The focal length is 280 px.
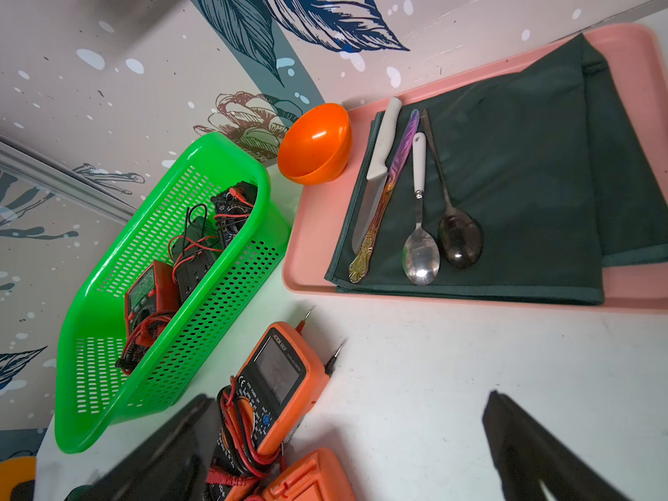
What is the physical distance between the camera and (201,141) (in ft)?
1.50

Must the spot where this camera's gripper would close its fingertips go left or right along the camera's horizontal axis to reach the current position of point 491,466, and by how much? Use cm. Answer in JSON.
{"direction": "right", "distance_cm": 11.0}

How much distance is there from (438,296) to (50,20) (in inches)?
23.87

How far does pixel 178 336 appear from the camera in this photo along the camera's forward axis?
13.12 inches

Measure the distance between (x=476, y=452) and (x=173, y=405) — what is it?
1.264 feet

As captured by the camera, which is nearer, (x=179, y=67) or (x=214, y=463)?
(x=214, y=463)

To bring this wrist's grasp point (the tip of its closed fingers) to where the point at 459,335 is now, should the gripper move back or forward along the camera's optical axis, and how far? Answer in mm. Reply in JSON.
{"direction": "forward", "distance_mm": 149}

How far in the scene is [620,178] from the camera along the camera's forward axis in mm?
212

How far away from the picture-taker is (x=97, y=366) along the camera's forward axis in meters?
0.43

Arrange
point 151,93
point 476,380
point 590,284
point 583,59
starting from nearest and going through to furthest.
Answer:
point 590,284, point 476,380, point 583,59, point 151,93

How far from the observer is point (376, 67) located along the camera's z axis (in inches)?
15.64

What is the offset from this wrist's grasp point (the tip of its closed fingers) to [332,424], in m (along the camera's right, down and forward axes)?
(-0.007, 0.108, 0.180)

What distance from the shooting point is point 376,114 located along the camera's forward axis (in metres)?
0.38

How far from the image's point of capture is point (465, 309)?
250mm

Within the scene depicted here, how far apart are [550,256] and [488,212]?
6.3cm

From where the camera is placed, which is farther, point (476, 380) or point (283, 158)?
point (283, 158)

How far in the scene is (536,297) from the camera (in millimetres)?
213

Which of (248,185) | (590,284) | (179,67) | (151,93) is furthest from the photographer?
(151,93)

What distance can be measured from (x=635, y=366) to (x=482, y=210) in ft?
0.49

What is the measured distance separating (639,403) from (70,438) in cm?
52.7

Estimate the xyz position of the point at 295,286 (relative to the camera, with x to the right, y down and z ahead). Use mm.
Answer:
(-47, 42, 359)

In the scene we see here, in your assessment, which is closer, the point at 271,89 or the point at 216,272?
the point at 216,272

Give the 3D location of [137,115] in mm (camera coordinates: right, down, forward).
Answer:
(-351, -227, 522)

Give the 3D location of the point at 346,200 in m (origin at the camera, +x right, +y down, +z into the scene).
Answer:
(0.018, -0.062, 0.372)

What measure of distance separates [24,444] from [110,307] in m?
0.36

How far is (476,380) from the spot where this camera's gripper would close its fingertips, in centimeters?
17.9

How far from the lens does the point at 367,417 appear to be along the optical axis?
0.26 metres
